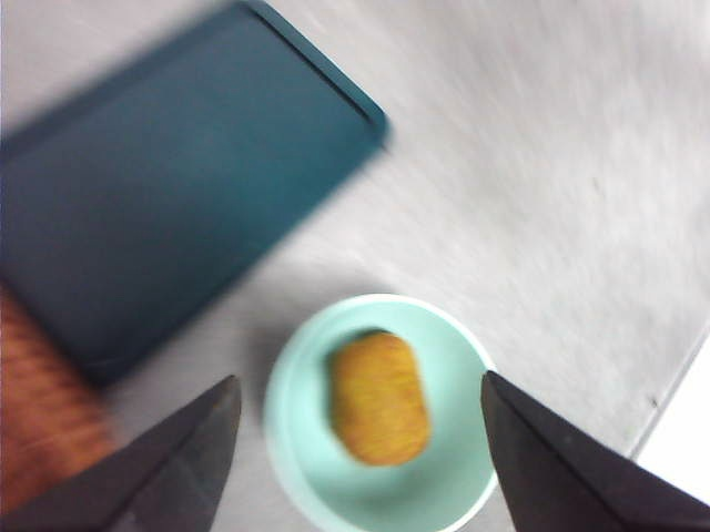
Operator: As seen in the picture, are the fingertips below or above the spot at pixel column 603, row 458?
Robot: above
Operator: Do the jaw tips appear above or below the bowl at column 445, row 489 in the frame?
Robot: above
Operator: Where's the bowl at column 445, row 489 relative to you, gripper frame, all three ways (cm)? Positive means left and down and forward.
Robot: [-4.3, 13.6, 10.8]
